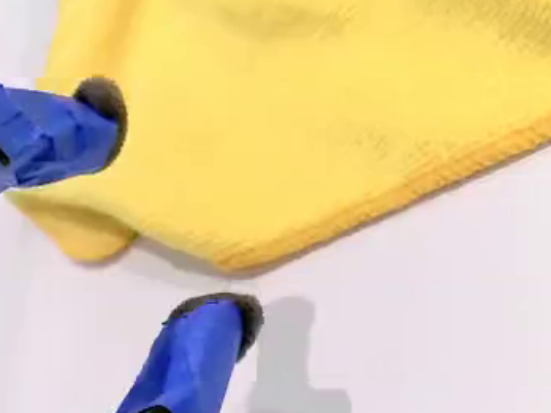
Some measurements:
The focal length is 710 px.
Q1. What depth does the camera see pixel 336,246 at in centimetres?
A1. around 15.9 cm

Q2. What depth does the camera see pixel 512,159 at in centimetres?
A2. around 13.9 cm

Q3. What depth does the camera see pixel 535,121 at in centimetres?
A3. around 13.4 cm

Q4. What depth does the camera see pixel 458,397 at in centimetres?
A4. around 12.9 cm

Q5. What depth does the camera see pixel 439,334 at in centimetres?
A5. around 13.6 cm

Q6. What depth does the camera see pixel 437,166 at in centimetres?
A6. around 14.5 cm

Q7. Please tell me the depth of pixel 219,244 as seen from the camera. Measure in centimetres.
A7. around 17.0 cm

